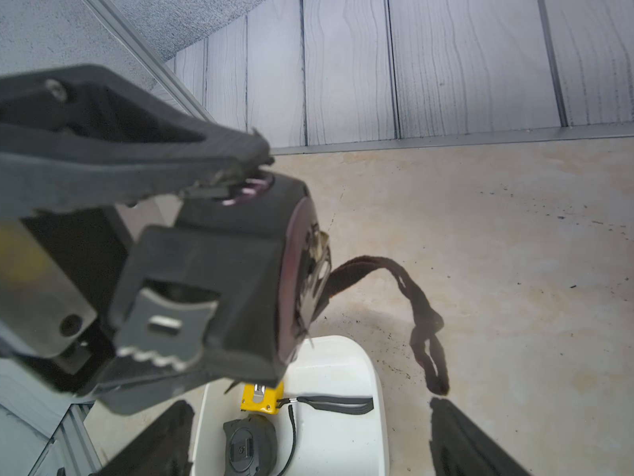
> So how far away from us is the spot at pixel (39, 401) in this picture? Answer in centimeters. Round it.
~55 centimeters.
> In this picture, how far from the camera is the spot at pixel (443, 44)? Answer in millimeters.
~373 millimeters.
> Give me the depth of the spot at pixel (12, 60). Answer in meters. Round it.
~0.48 meters.
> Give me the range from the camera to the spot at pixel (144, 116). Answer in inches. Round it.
~3 inches.
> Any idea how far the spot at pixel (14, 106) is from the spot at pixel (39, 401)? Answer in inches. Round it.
~32 inches.
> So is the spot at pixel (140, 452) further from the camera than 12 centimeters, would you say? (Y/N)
N.
